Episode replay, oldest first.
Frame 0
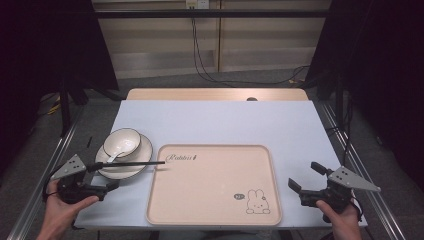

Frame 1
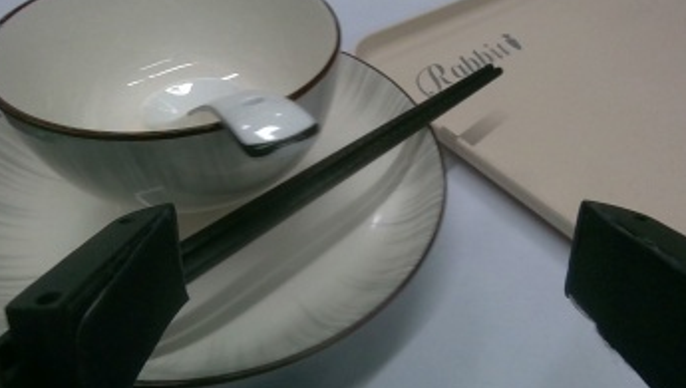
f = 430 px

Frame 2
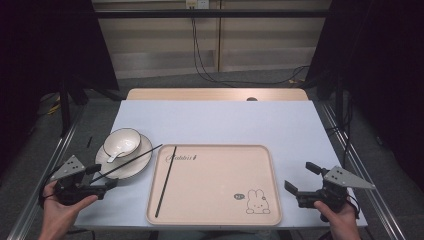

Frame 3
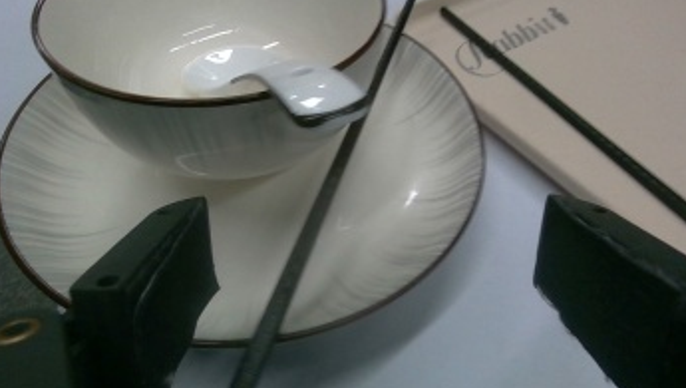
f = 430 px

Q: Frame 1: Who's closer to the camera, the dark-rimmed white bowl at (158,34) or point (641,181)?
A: The dark-rimmed white bowl at (158,34)
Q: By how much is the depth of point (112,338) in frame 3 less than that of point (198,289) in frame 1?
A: 0.094 m
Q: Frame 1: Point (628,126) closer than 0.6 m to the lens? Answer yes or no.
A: Yes
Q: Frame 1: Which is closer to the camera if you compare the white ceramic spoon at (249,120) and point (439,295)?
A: The white ceramic spoon at (249,120)
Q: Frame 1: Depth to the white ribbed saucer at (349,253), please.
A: ~0.169 m
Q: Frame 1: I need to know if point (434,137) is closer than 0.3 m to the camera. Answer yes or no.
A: Yes
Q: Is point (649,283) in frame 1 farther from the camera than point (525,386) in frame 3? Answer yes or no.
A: No
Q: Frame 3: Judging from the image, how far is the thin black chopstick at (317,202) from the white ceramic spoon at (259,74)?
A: ~0.068 m
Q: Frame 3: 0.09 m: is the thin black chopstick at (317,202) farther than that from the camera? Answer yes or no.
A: Yes
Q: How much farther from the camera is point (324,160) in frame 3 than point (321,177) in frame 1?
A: 0.038 m
